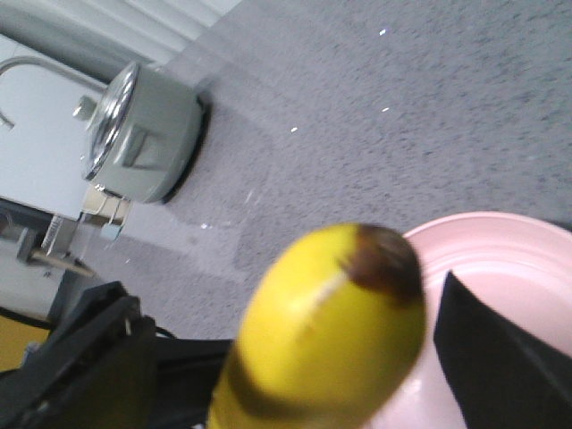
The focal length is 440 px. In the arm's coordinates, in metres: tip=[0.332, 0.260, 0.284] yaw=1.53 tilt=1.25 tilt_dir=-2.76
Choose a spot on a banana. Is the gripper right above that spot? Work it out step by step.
Banana: at (328, 341)
Going straight down, the gripper lands at: (294, 325)
Error right in the picture ≈ 0.021 m
Error up in the picture ≈ -0.013 m
Picture right, in the arm's axes = (cos(yaw), sin(yaw)) = (cos(1.53), sin(1.53)) = (0.041, 0.999)
Picture up, in the arm's axes = (-sin(yaw), cos(yaw)) = (-0.999, 0.041)
Move = error right × picture right + error up × picture up = 0.021 × (0.041, 0.999) + (-0.013) × (-0.999, 0.041) = (0.014, 0.020) m
New position = tip + move = (0.332, 0.260) + (0.014, 0.020) = (0.346, 0.280) m
Length of the move = √(0.014² + 0.020²) = 0.024 m
Lined up (within 0.02 m)? 0.024 ≥ 0.02, so no
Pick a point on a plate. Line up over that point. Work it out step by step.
Plate: at (511, 258)
Going straight down, the gripper lands at: (294, 325)
Error right in the picture ≈ -0.002 m
Error up in the picture ≈ 0.082 m
Picture right, in the arm's axes = (cos(yaw), sin(yaw)) = (cos(1.53), sin(1.53)) = (0.041, 0.999)
Picture up, in the arm's axes = (-sin(yaw), cos(yaw)) = (-0.999, 0.041)
Move = error right × picture right + error up × picture up = -0.002 × (0.041, 0.999) + 0.082 × (-0.999, 0.041) = (-0.082, 0.001) m
New position = tip + move = (0.332, 0.260) + (-0.082, 0.001) = (0.250, 0.261) m
Length of the move = √((-0.082)² + 0.001²) = 0.082 m
Lined up to begin with (within 0.02 m)? 0.082 ≥ 0.02, so no
